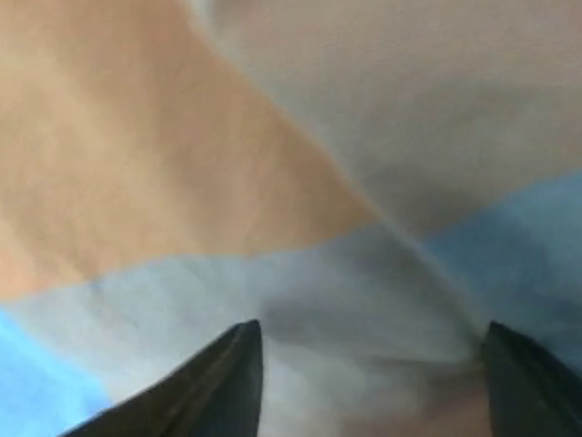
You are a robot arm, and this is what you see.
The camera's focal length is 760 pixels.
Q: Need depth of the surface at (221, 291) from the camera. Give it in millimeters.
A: 146 mm
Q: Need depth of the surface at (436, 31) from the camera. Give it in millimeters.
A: 93 mm
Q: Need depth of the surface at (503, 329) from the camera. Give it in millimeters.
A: 133 mm
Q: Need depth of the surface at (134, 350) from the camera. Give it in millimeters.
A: 172 mm
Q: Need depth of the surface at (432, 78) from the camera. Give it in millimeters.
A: 98 mm
